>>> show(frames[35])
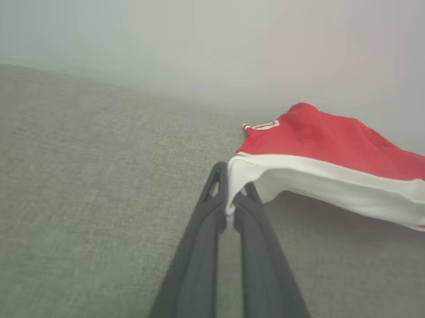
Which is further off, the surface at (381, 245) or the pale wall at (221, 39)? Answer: The pale wall at (221, 39)
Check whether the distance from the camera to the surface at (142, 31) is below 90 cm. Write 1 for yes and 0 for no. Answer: 1
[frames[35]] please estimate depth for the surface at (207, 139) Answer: Approximately 23.8 cm
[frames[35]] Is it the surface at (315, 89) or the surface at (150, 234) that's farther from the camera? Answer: The surface at (315, 89)
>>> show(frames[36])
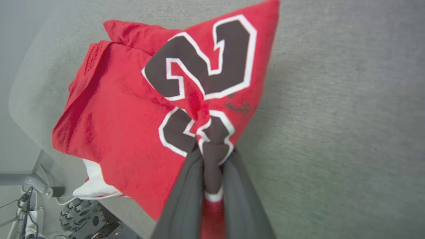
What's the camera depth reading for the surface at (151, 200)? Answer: Approximately 11.2 cm
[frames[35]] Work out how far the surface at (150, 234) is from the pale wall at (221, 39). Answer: Approximately 33.5 cm
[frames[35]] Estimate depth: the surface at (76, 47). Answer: Approximately 41.9 cm
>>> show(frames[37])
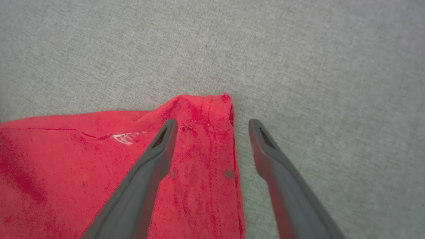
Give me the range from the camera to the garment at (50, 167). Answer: Approximately 13.4 cm
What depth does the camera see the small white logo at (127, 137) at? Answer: Approximately 13.0 cm
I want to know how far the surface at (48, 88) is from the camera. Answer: Approximately 14.2 cm
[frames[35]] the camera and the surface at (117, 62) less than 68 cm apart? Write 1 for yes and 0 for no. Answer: 1
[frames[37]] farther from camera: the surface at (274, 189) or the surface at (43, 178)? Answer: The surface at (43, 178)
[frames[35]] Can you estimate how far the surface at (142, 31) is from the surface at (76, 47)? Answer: Approximately 13.8 cm
